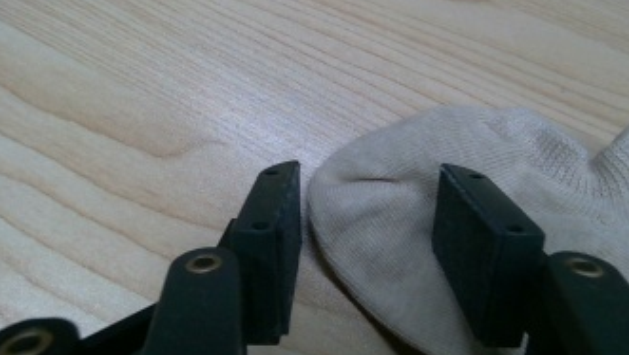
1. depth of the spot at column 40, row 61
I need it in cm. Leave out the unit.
13.3
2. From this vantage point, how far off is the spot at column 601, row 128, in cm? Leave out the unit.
12.5
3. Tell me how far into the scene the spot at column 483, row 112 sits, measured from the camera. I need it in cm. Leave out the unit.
11.2
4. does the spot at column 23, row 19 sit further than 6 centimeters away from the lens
Yes
